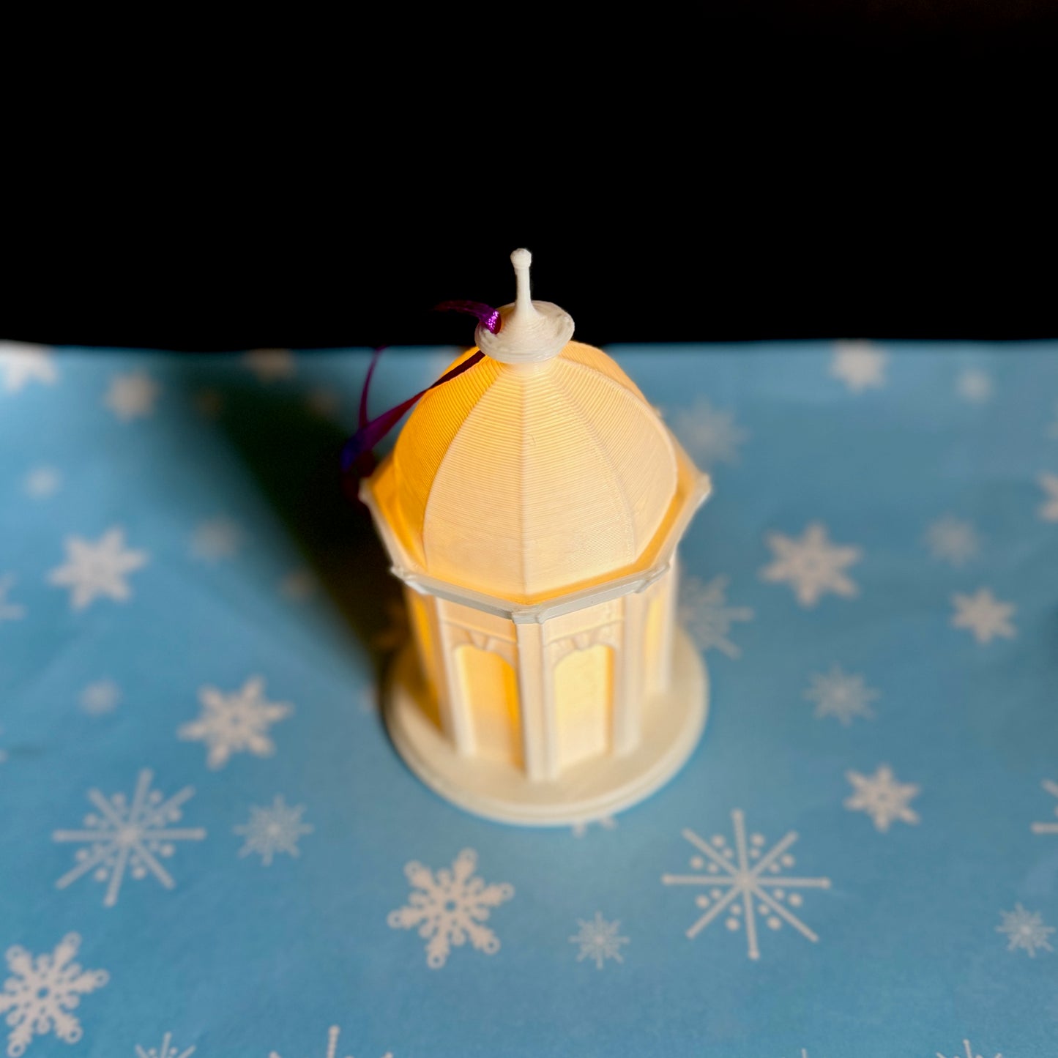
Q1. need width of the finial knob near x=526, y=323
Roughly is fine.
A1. Roughly 16 mm

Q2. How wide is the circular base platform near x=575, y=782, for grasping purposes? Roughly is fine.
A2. Roughly 59 mm

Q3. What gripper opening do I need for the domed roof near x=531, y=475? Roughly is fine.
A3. Roughly 53 mm

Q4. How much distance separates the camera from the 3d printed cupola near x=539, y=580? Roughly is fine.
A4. Roughly 303 mm

